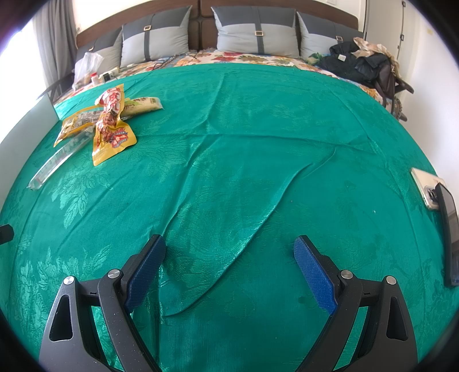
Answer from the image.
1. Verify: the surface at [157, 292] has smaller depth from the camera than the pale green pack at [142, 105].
yes
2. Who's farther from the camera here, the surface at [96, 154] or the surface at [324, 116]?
the surface at [324, 116]
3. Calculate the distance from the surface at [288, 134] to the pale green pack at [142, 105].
8.5 inches
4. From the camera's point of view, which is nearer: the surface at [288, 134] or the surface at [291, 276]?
the surface at [291, 276]
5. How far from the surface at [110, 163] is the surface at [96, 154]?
1.4 inches
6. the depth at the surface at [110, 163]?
6.7 inches
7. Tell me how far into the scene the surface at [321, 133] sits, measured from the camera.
7.5 inches
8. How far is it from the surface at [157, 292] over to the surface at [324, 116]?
11.4 inches
